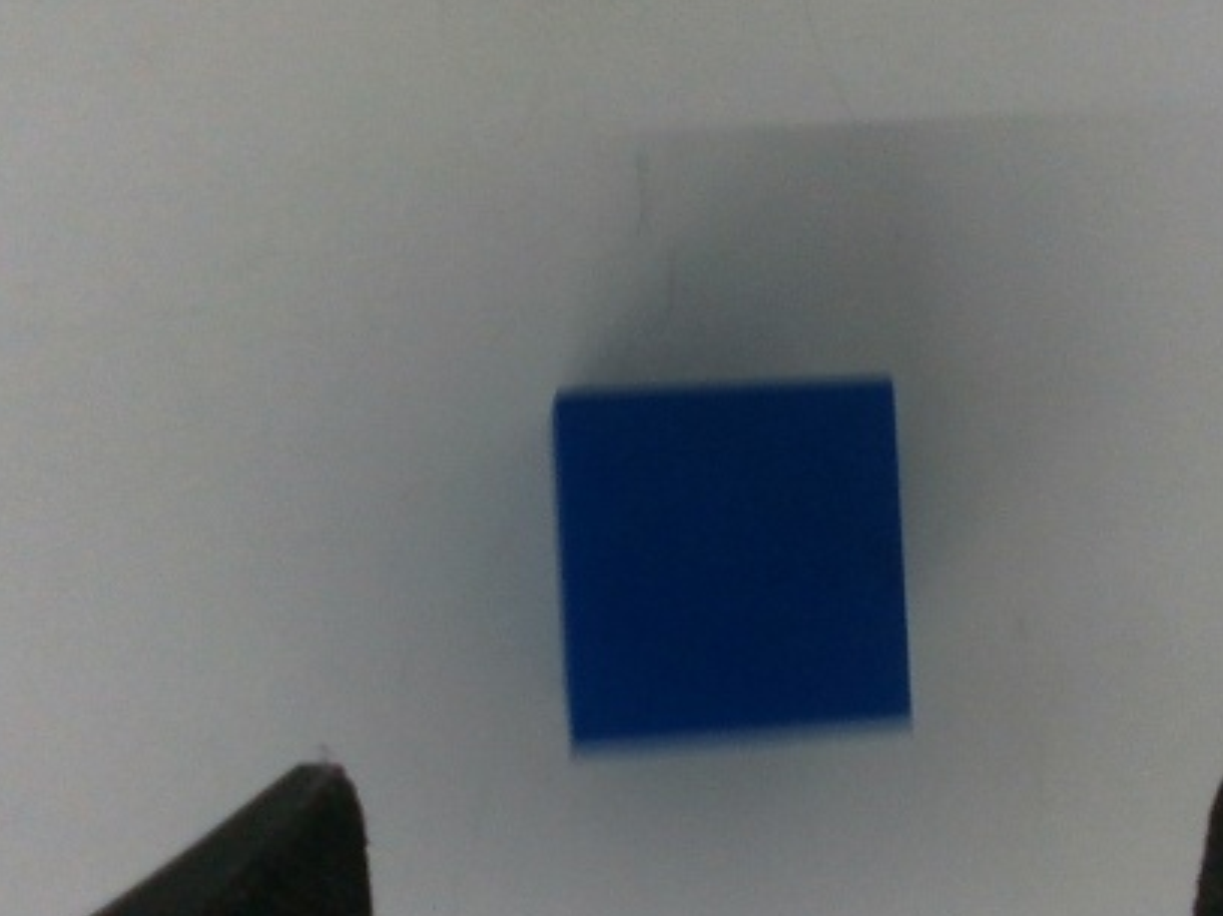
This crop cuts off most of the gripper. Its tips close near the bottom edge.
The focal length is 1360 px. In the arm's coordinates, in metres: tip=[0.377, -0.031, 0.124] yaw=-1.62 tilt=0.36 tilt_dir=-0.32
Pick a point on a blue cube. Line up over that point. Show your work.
Blue cube: at (731, 563)
Spot straight below the gripper: (687, 707)
Error right in the image ≈ 0.007 m
Error up in the image ≈ 0.023 m
Image right, in the arm's axes = (cos(yaw), sin(yaw)) = (cos(-1.62), sin(-1.62)) = (-0.049, -0.999)
Image up, in the arm's axes = (-sin(yaw), cos(yaw)) = (0.999, -0.049)
Move = error right × image right + error up × image up = 0.007 × (-0.049, -0.999) + 0.023 × (0.999, -0.049) = (0.023, -0.008) m
Goal = tip + move = (0.377, -0.031) + (0.023, -0.008) = (0.400, -0.039) m
Length of the move = √(0.023² + (-0.008)²) = 0.024 m
Lined up before the move (within 0.02 m)? 0.024 ≥ 0.02, so no
